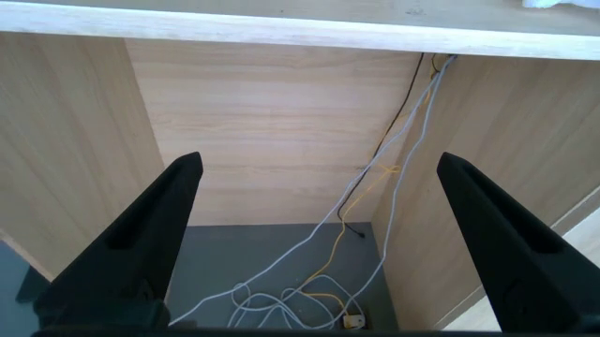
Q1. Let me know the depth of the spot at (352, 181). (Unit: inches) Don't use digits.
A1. forty-two inches

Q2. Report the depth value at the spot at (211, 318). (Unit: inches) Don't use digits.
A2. thirty-nine inches

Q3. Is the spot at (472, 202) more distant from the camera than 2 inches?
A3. yes

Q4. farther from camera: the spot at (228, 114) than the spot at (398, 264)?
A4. no

